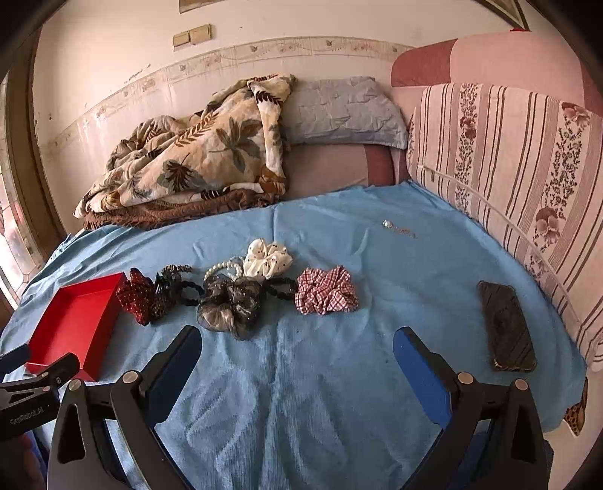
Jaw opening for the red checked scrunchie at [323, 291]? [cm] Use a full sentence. The width across the red checked scrunchie at [323, 291] works out to 7.9 cm.
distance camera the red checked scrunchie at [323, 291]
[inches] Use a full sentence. Measured from the camera, the red checked scrunchie at [323, 291] is 11.7 in away.
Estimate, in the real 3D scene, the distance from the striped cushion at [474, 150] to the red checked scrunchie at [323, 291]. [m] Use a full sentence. The distance from the striped cushion at [474, 150] to the red checked scrunchie at [323, 291] is 0.443 m.
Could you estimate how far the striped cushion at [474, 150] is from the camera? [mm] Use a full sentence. The z-distance from the camera to the striped cushion at [474, 150] is 345 mm.
